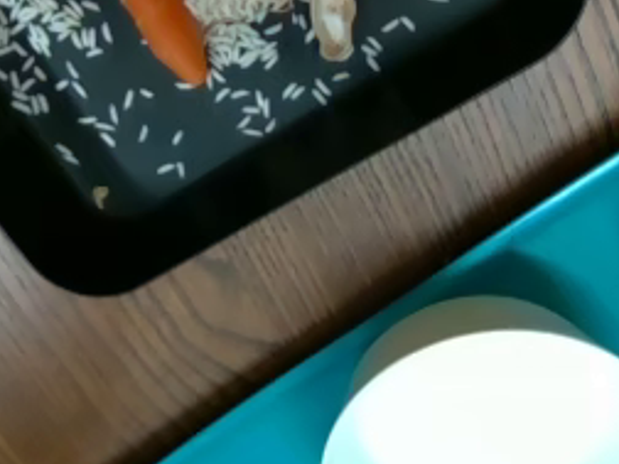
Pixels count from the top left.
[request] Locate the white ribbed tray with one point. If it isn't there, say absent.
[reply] absent
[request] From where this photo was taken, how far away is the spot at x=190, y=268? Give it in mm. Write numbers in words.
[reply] two hundred ninety-five millimetres
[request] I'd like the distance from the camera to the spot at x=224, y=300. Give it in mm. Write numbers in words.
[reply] three hundred millimetres
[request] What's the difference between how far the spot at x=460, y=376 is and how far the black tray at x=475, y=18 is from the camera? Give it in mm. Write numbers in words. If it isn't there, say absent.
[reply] fifty-one millimetres
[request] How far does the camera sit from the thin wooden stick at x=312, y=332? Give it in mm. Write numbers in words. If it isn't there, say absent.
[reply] absent
